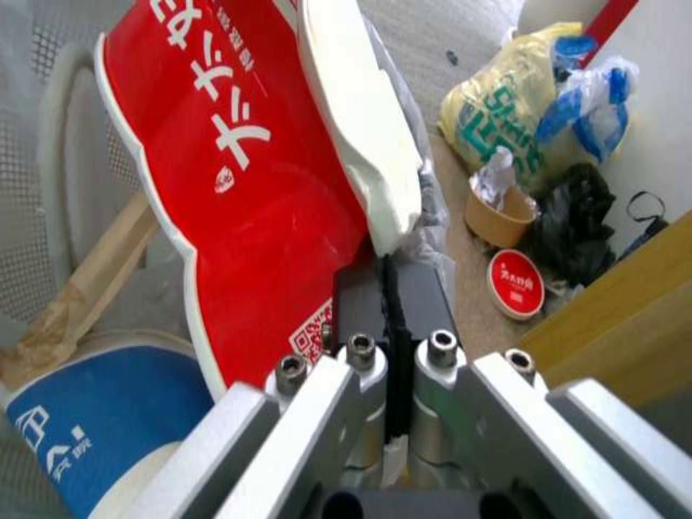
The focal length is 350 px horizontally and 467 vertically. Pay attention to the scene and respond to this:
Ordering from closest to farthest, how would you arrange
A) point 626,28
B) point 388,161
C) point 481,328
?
point 388,161
point 481,328
point 626,28

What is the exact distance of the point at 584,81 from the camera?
2.176 ft

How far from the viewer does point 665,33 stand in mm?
708

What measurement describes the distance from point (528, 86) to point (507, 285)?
0.34 m

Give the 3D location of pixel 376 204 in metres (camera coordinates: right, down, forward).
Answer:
(0.010, -0.014, 0.125)

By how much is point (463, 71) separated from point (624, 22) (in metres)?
0.48

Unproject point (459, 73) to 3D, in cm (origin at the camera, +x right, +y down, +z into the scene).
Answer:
(37.3, -46.3, 116.5)

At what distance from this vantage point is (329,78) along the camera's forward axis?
0.12 m

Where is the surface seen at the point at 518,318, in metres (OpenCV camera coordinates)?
(0.331, 0.087, 0.675)

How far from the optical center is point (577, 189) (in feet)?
2.34

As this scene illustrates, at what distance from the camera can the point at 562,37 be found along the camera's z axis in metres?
0.79

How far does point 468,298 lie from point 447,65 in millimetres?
733

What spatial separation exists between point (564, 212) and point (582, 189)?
0.06m

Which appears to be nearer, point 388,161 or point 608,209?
point 388,161

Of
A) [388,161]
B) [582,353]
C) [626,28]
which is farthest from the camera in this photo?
[626,28]

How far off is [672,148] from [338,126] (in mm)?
866

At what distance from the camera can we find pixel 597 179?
72.5 cm

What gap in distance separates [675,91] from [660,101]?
2.3cm

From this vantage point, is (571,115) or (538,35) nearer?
(571,115)

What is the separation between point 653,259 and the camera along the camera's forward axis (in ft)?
0.63

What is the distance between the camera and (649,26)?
734mm

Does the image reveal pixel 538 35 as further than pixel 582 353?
Yes

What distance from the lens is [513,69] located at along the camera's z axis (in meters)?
0.78
